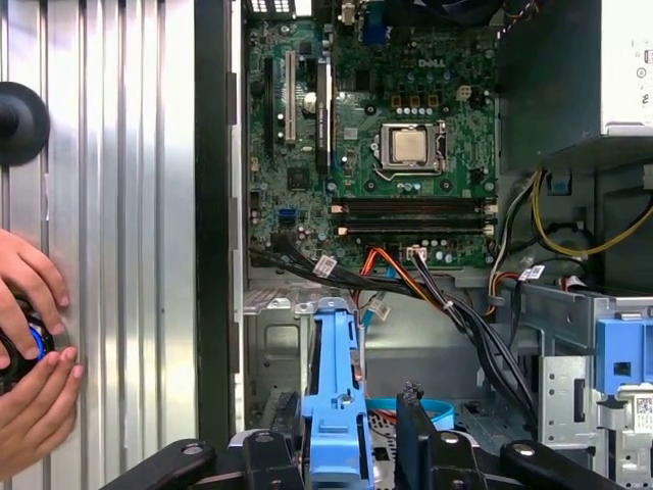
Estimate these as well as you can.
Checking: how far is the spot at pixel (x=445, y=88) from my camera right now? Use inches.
15.7 inches
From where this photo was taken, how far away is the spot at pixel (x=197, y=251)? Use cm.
24.0 centimeters
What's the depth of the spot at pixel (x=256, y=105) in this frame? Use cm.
39.5 centimeters
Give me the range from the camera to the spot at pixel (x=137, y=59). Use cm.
41.2 centimeters
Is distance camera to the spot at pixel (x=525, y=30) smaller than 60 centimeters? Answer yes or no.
yes
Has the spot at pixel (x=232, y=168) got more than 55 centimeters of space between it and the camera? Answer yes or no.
no
